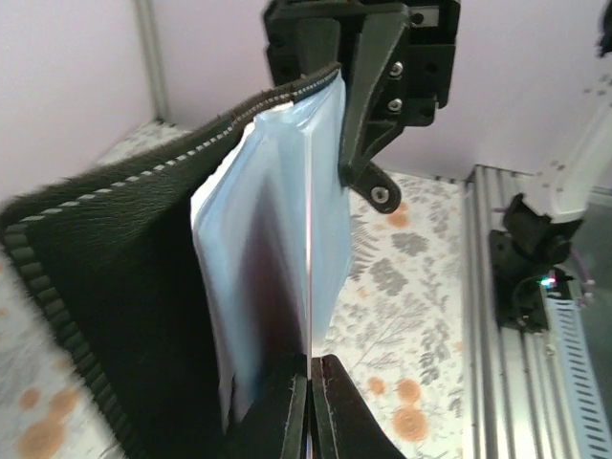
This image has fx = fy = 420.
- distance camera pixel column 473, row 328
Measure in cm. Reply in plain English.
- The estimated depth of pixel column 473, row 328 from the camera is 57.7cm.
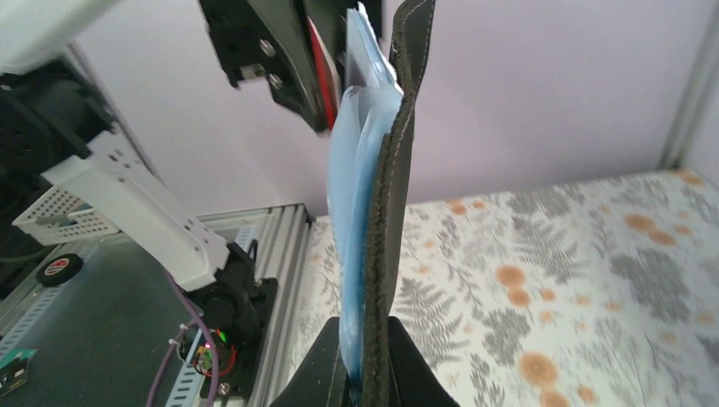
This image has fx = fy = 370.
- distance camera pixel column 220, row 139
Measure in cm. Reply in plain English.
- The estimated depth of pixel column 220, row 139 from the camera is 70.4cm.
